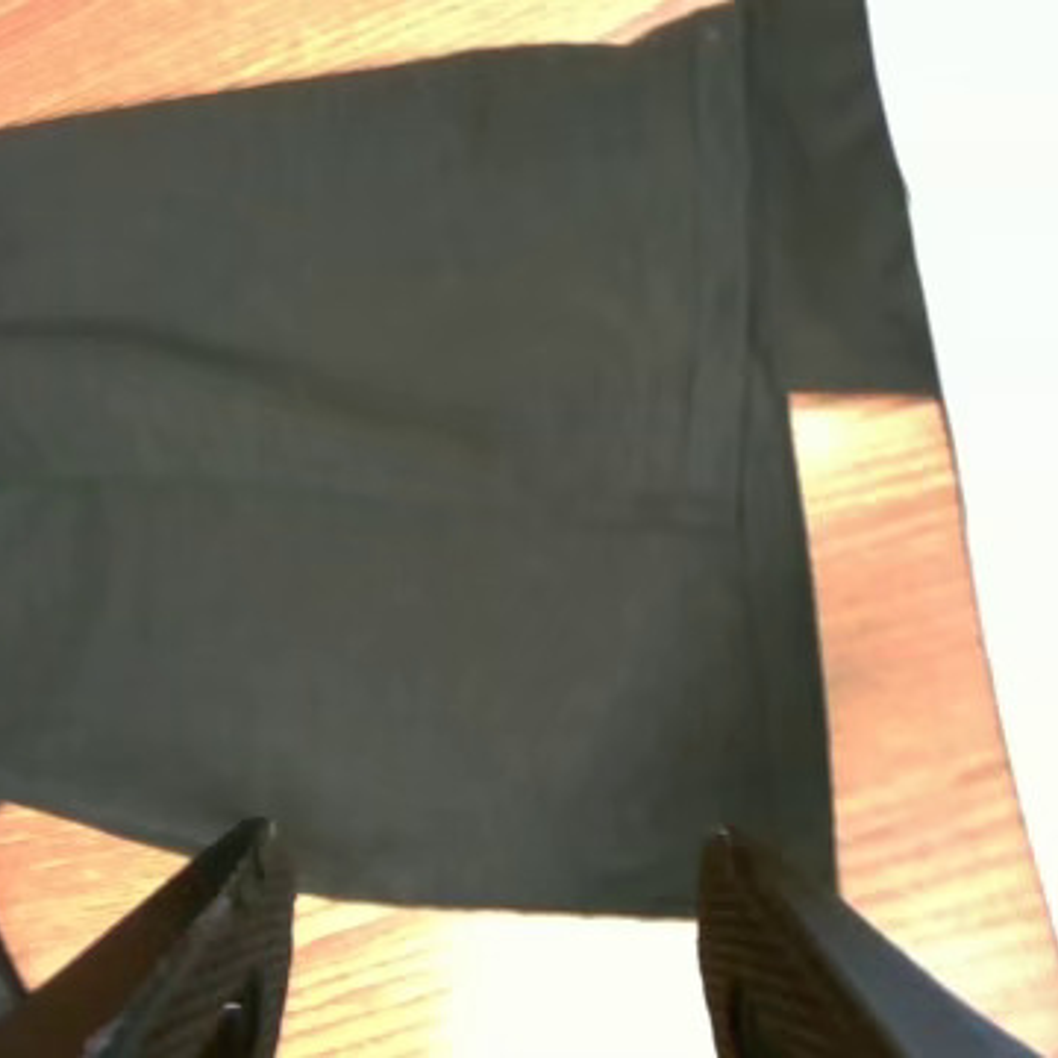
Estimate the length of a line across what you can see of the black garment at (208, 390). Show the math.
Real size ≈ 29.0 cm
Endpoints: (160, 105), (283, 827)
Size in the image = √((283 − 160)² + (827 − 105)²) = 732 px
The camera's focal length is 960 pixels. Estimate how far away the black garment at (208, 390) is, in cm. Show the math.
Depth = focal length × real size / size in the image = 960 × 29.0 / 732 = 38.0 cm
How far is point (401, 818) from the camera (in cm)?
36.7
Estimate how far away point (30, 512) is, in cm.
39.7
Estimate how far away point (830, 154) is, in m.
0.319
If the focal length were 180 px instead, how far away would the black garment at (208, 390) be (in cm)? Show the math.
Depth = focal length × real size / size in the image = 180 × 29.0 / 732 = 7.1 cm
